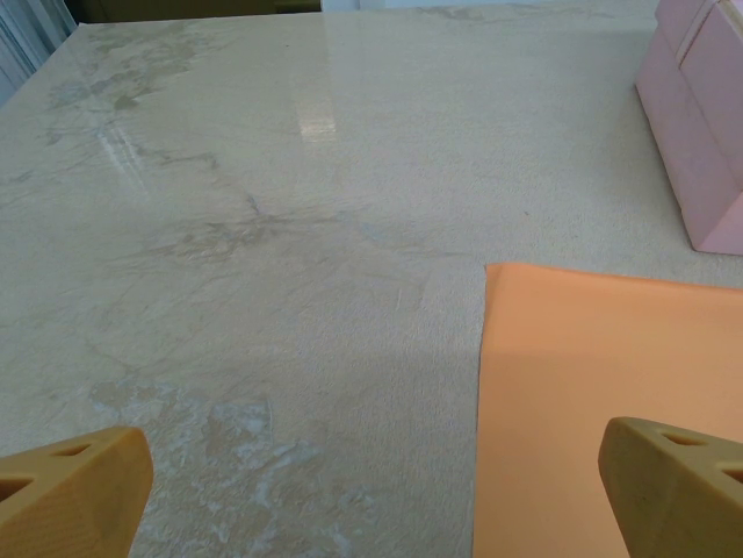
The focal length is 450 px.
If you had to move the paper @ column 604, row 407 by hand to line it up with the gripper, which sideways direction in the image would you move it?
left
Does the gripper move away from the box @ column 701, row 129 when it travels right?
no
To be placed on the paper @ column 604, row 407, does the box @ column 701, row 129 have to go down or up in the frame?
down
